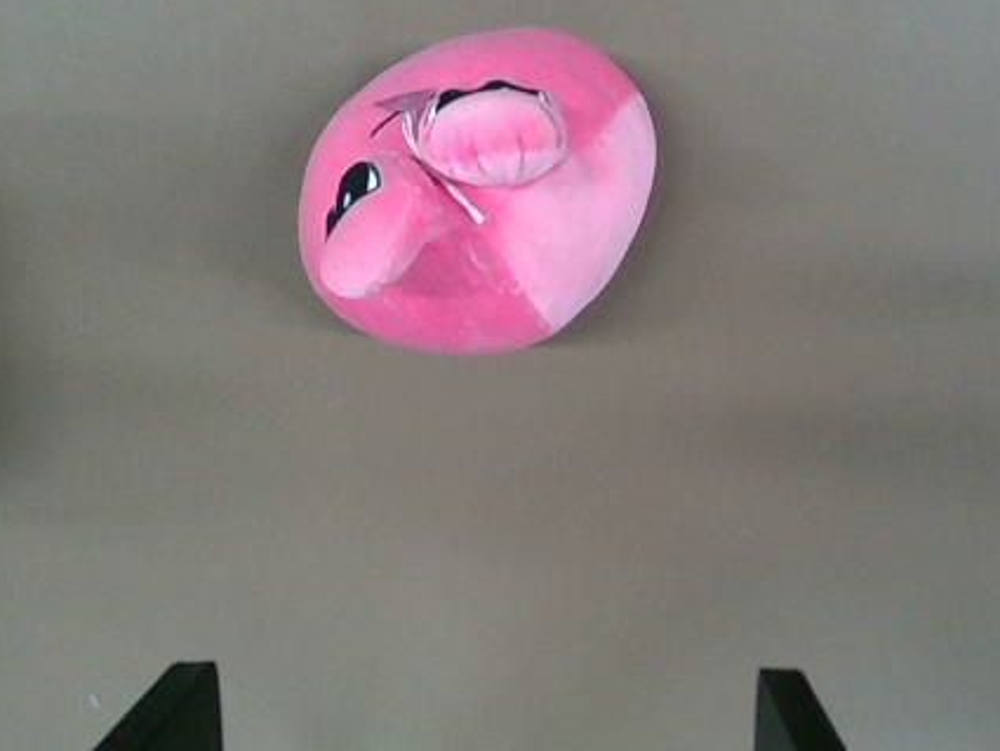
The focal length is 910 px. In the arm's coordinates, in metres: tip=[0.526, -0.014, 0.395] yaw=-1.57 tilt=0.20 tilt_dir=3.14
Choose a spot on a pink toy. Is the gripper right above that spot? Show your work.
Pink toy: pixel (476, 184)
Where the gripper would land: (529, 312)
Gap right in the image ≈ -0.020 m
Gap up in the image ≈ 0.060 m
Image right, in the arm's axes = (cos(yaw), sin(yaw)) = (cos(-1.57), sin(-1.57)) = (0.001, -1.000)
Image up, in the arm's axes = (-sin(yaw), cos(yaw)) = (1.000, 0.001)
Move = gap right × image right + gap up × image up = -0.020 × (0.001, -1.000) + 0.060 × (1.000, 0.001) = (0.060, 0.020) m
Target = tip + move = (0.526, -0.014) + (0.060, 0.020) = (0.586, 0.006) m
Length of the move = √(0.060² + 0.020²) = 0.063 m
Lined up (within 0.02 m)? 0.063 ≥ 0.02, so no
